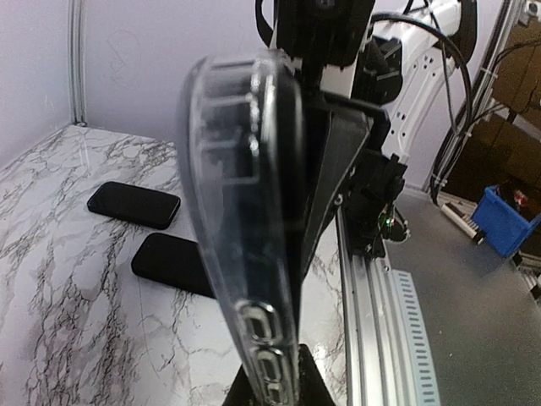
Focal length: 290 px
The spot at pixel (374, 74) sits 8.6 inches from the camera.
The range from the camera to the spot at pixel (64, 299) is 10.7 inches.
The camera is separated from the spot at pixel (161, 261) by 13.5 inches.
From the lens, the spot at pixel (494, 83) is about 19.3 inches away.
From where the picture was taken, the spot at pixel (79, 341) is about 9.5 inches away.
